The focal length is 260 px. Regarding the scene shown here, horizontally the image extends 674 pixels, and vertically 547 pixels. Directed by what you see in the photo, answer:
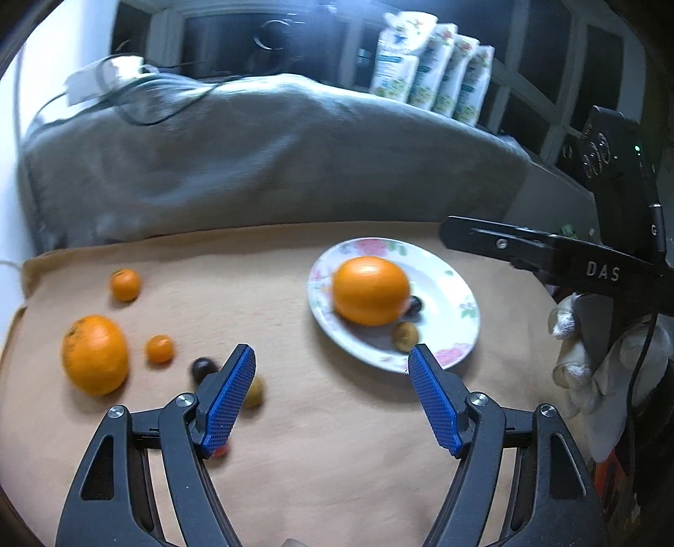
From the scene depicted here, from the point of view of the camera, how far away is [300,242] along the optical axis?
32.0 centimetres

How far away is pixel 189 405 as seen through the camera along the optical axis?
67 mm

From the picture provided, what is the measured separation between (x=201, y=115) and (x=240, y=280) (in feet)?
0.61

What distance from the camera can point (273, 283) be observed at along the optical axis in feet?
0.89

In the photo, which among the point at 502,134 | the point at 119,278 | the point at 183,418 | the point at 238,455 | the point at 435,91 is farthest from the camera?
the point at 502,134

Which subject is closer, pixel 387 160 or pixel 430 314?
pixel 430 314

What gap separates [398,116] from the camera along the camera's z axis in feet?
0.86

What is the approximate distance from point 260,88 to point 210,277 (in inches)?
8.43

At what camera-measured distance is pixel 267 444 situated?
0.515 ft

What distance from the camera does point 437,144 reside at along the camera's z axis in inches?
11.85

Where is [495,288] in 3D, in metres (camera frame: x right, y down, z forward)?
(0.242, 0.012, 0.328)

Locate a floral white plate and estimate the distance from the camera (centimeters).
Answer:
(455, 290), 27.5 centimeters

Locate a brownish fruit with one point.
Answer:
(253,391)

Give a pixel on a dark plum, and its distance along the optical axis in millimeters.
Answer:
(203, 367), 173 millimeters

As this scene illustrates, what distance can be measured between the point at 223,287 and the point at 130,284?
0.11 metres

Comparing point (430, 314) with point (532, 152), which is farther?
point (532, 152)

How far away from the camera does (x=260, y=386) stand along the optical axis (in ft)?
0.58

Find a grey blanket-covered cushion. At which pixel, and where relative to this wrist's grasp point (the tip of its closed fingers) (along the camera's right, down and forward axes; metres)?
(252,160), offset (-0.084, -0.162, 0.115)

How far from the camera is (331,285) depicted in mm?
231

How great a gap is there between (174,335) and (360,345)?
0.17 m

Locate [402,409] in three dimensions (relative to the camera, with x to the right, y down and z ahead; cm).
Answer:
(5.8, 10.8, 19.1)
